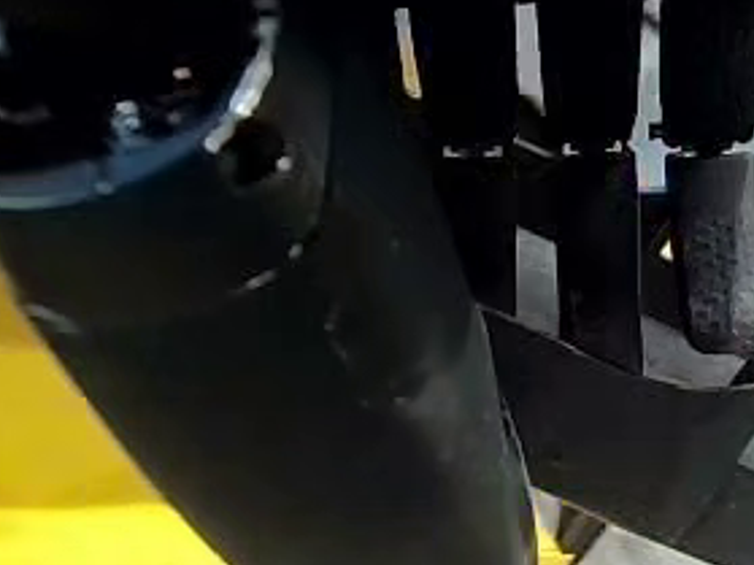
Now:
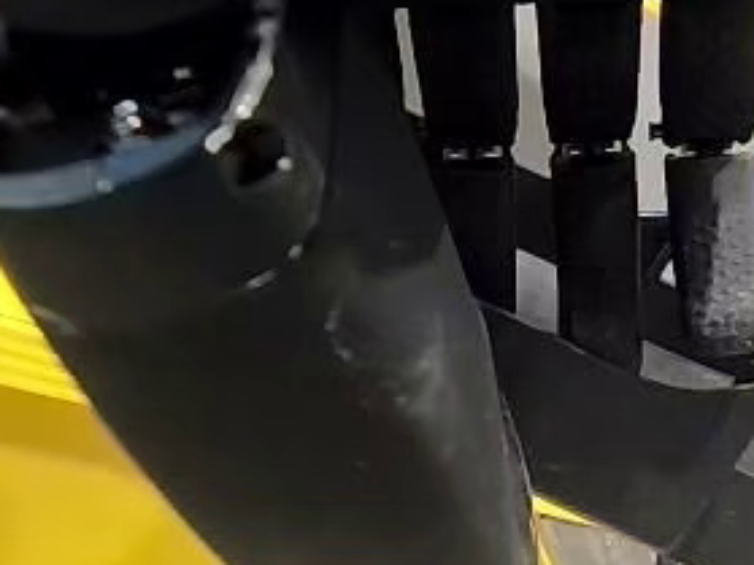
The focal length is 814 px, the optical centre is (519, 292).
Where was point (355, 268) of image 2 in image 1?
on the gripper
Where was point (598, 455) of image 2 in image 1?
on the gripper
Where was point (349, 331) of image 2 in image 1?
on the gripper
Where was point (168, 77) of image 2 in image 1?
on the gripper
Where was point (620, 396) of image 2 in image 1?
on the gripper
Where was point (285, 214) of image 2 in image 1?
on the gripper
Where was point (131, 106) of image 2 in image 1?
on the gripper
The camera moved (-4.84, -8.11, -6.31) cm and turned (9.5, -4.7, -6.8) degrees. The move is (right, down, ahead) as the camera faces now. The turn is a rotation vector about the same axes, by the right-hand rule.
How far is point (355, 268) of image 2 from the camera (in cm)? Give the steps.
Match in image 1: it moves with the camera, so can't triangulate
Depth by eye ≈ 6.2 cm
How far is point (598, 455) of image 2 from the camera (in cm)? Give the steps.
Match in image 1: it moves with the camera, so can't triangulate
Depth by eye ≈ 12.0 cm
